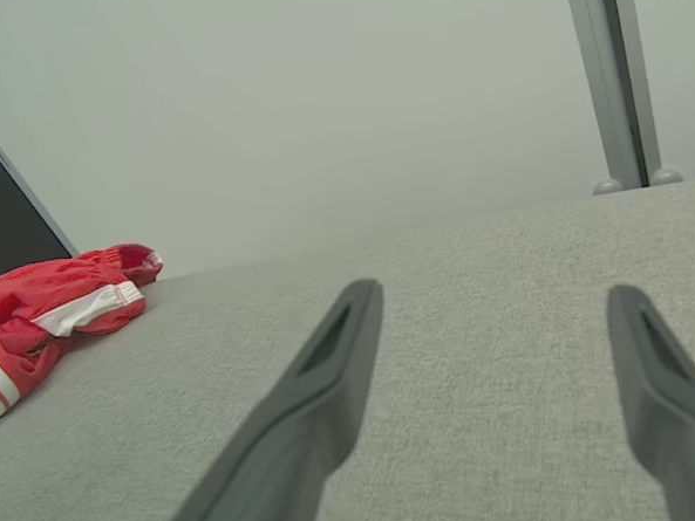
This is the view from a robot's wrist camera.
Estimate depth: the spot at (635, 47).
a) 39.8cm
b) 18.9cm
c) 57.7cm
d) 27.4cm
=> c) 57.7cm
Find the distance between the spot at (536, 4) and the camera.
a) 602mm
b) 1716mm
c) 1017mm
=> a) 602mm
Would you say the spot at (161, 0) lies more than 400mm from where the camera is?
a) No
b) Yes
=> b) Yes
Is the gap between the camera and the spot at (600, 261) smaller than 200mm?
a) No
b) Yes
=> a) No
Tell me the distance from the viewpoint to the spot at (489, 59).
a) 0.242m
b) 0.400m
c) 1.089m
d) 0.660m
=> d) 0.660m
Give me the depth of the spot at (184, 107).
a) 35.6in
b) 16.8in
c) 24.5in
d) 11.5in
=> a) 35.6in
